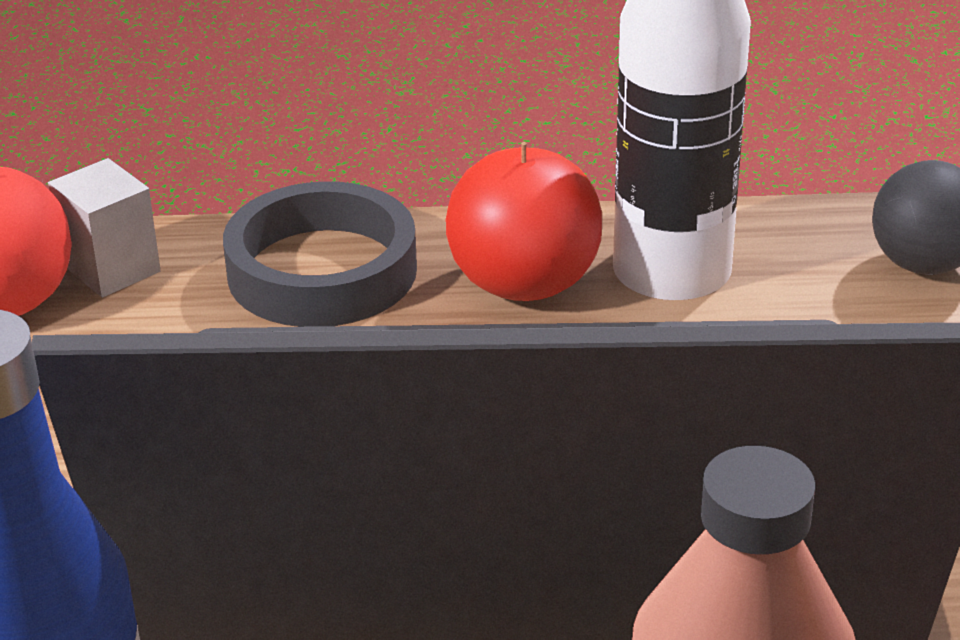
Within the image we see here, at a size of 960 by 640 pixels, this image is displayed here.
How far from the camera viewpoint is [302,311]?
0.905 meters

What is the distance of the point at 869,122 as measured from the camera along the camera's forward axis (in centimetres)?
248.8

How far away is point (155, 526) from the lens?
0.653m

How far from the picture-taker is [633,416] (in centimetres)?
60.4

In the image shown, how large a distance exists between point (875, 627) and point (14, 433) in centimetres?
34.9

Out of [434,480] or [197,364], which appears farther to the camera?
[434,480]

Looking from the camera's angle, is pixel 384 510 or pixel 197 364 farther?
pixel 384 510

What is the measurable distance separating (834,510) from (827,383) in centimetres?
7.4

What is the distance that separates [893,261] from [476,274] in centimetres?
20.9

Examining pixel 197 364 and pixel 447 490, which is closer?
pixel 197 364

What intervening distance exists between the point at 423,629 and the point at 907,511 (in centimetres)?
18.8

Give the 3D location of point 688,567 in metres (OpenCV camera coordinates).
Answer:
(0.059, 0.069, 0.525)

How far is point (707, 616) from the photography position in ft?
1.695

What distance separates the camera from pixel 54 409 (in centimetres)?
59.9

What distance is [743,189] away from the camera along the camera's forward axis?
7.735 ft

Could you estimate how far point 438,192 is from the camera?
7.755ft

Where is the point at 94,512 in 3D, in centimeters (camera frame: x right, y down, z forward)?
(-13.3, 6.6, 64.6)
